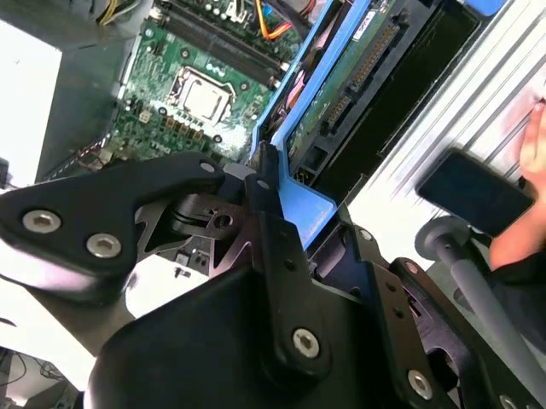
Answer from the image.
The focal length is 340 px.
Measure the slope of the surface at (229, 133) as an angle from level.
about 4°
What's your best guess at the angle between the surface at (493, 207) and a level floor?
about 3°
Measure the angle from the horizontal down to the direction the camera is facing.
about 61°
